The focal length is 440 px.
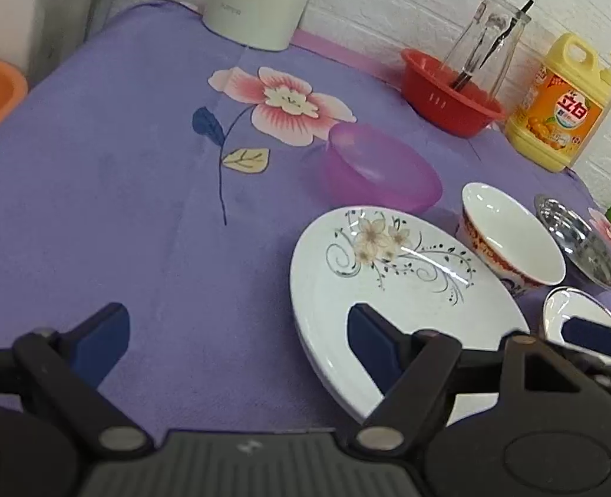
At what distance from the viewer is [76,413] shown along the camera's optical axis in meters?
0.063

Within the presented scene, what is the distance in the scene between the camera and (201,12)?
564 millimetres

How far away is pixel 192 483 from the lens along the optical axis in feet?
0.172

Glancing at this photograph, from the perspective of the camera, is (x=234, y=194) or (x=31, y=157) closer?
(x=31, y=157)

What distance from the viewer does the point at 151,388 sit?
0.182 m

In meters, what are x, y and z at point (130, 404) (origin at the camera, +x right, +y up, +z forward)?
(-0.074, -0.070, 0.173)

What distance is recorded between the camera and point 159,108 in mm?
338

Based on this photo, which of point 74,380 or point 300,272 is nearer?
point 74,380

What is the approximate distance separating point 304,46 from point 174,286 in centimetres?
51.4

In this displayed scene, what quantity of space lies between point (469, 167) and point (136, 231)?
437 mm

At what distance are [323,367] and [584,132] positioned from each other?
73.5cm

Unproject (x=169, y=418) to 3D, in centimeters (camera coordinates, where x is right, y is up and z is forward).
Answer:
(-5.7, -7.6, 17.6)

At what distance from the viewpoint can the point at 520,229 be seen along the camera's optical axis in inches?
14.59

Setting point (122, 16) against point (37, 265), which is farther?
point (122, 16)

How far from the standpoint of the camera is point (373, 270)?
29.4cm

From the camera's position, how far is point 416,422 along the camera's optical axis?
2.74 inches

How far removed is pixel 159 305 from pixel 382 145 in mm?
242
